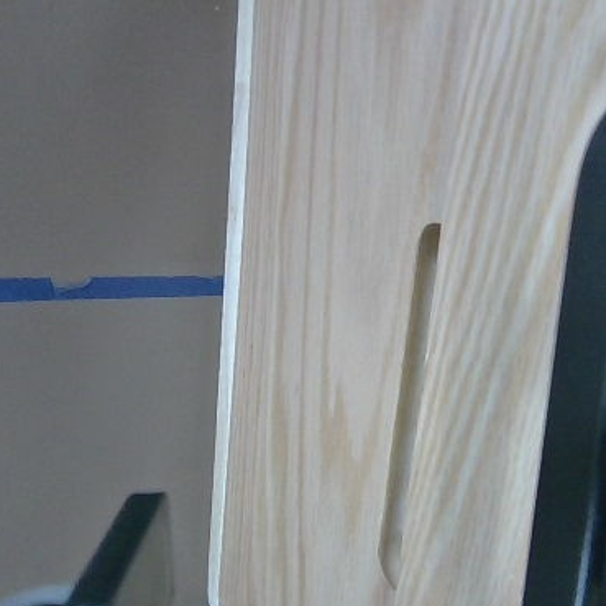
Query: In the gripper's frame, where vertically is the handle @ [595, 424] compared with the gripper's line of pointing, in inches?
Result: Up by 1.0 inches
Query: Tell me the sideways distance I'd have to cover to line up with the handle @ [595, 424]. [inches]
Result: Right by 1.3 inches
